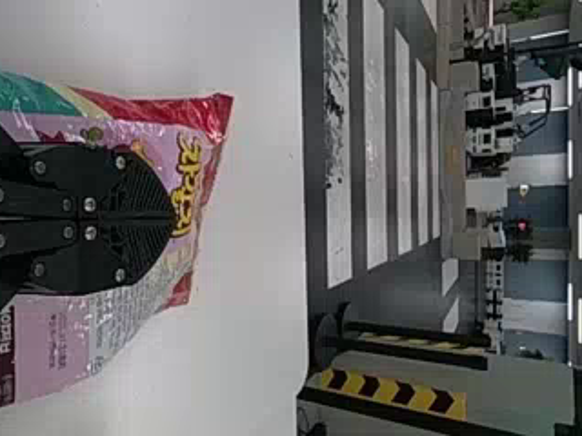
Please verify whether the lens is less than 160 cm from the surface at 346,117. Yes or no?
no

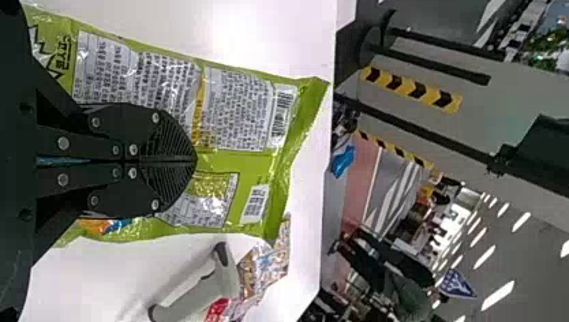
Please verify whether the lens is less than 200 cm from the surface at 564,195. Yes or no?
yes

